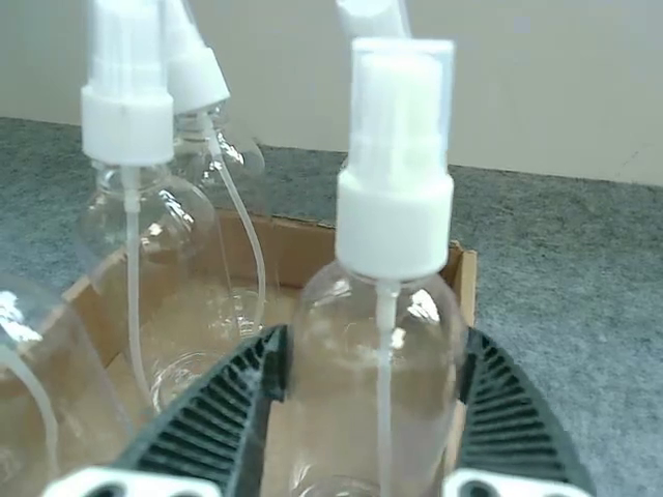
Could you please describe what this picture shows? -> A gripper with black ribbed fingers is at a clear spray bottle with a white pump top, with more such bottles in and around an open cardboard box on a grey surface.
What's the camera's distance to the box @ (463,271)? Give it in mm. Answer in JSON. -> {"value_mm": 190}
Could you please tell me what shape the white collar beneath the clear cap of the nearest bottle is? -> Roughly cylindrical
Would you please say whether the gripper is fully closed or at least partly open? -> At least partly open
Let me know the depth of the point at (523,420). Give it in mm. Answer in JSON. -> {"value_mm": 89}
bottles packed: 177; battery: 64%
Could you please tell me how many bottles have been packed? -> 177 bottles
